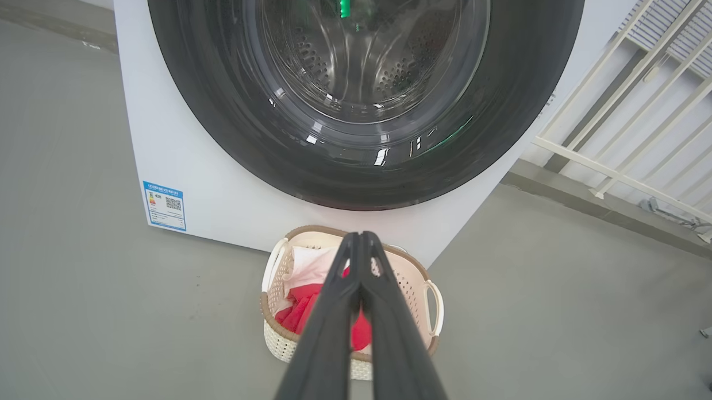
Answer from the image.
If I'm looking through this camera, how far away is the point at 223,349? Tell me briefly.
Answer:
Looks like 45.7 centimeters.
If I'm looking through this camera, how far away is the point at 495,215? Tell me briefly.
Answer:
Looks like 108.8 centimeters.
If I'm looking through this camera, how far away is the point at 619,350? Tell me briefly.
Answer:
Looks like 74.5 centimeters.
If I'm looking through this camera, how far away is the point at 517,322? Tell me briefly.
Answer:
Looks like 70.9 centimeters.
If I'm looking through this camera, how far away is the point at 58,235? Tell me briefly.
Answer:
Looks like 49.6 centimeters.
